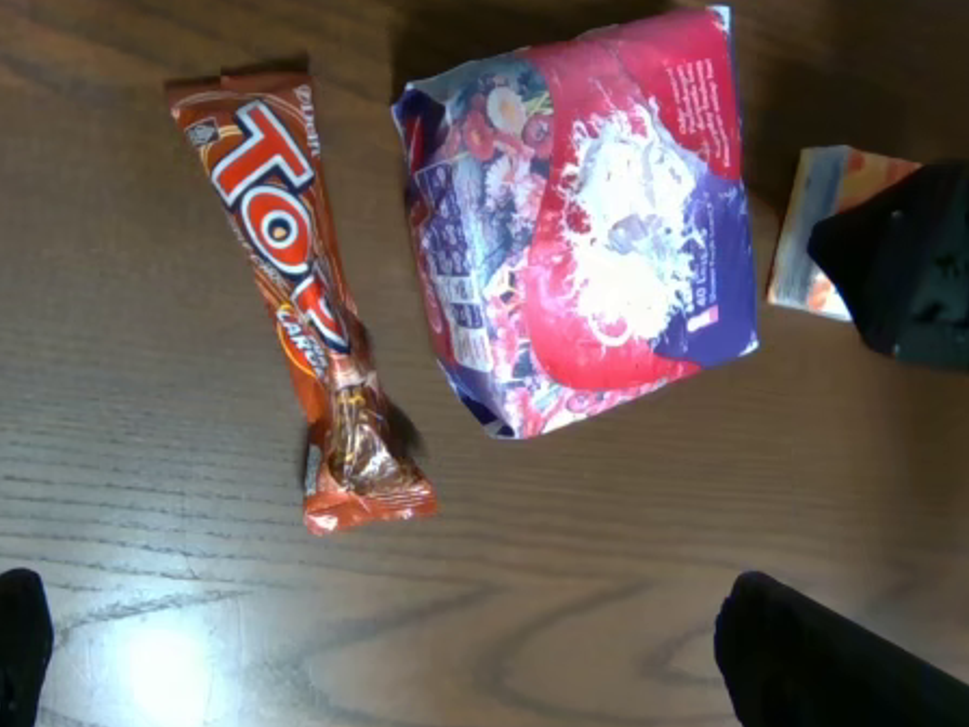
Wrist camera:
(1) Should the end effector go left or right so it's aligned with the orange packet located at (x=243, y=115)?
Solution: Left.
(2) If the hand keeps moving straight where it points, how far until the fingertips are level with the orange packet?
Solution: 17.5 cm.
